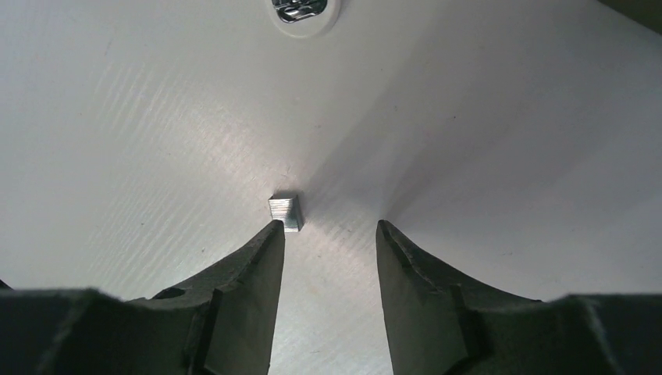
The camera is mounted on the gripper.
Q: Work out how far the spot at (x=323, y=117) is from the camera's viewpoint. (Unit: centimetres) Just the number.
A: 14.1
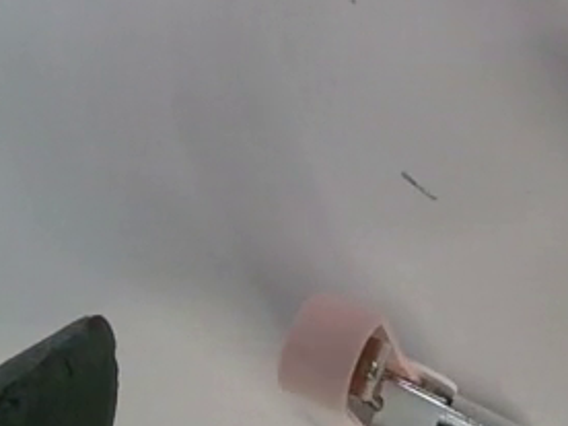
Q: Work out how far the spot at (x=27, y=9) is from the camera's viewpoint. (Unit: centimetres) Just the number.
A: 24.5
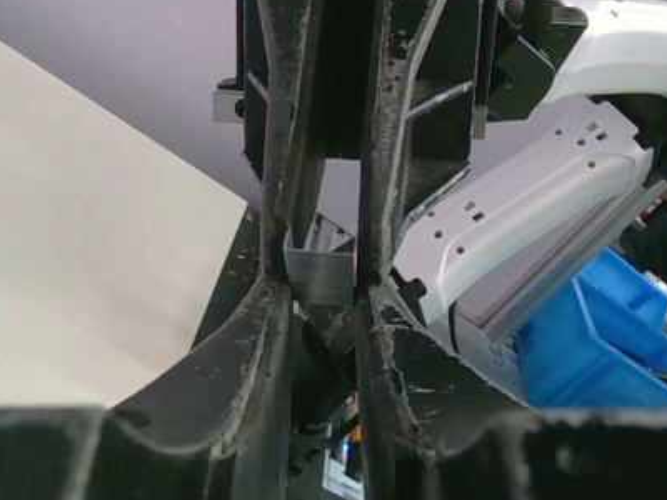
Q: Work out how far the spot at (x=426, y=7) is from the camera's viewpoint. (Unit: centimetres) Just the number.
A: 14.8
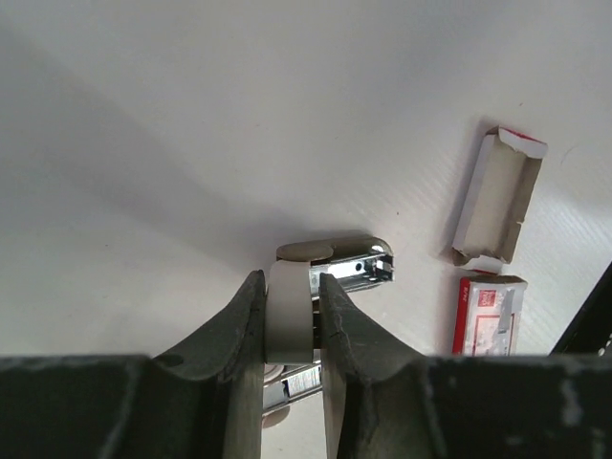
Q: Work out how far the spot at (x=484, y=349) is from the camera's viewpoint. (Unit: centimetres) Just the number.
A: 23.8
